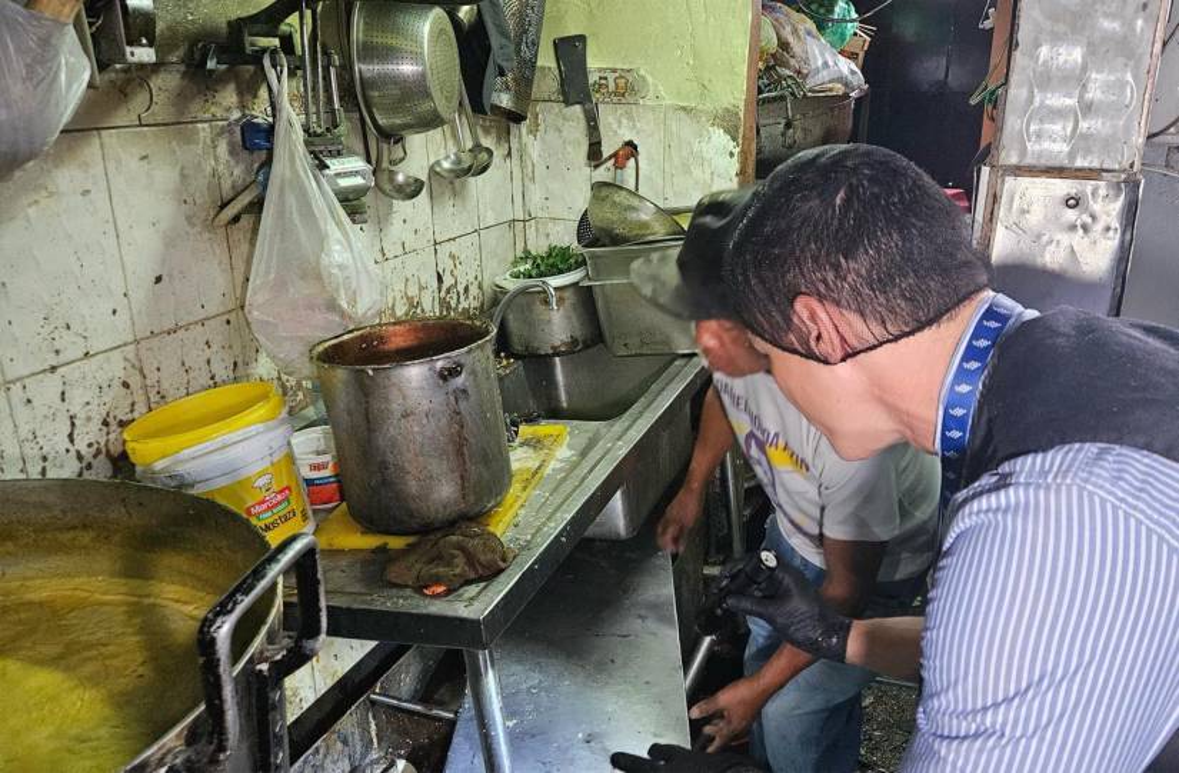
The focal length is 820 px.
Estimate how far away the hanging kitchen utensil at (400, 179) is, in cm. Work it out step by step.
Edges: (375, 142), (421, 193)
True size ≈ 20.1 cm
Apparent size = √((421 - 375)² + (193 - 142)²) = 69 px
Distance = focal length · true size / apparent size = 820 · 20.1 / 69 = 238.9 cm
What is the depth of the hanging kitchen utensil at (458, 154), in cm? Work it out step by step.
Edges: (461, 113), (432, 173)
True size ≈ 21.9 cm
Apparent size = √((461 - 432)² + (173 - 113)²) = 67 px
Distance = focal length · true size / apparent size = 820 · 21.9 / 67 = 268.0 cm
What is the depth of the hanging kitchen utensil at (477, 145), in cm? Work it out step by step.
Edges: (462, 87), (470, 177)
True size ≈ 29.7 cm
Apparent size = √((470 - 462)² + (177 - 87)²) = 90 px
Distance = focal length · true size / apparent size = 820 · 29.7 / 90 = 270.6 cm
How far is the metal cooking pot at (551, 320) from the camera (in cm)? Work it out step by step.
Edges: (500, 324), (600, 324)
True size ≈ 34.9 cm
Apparent size = 600 - 500 = 100 px
Distance = focal length · true size / apparent size = 820 · 34.9 / 100 = 286.2 cm
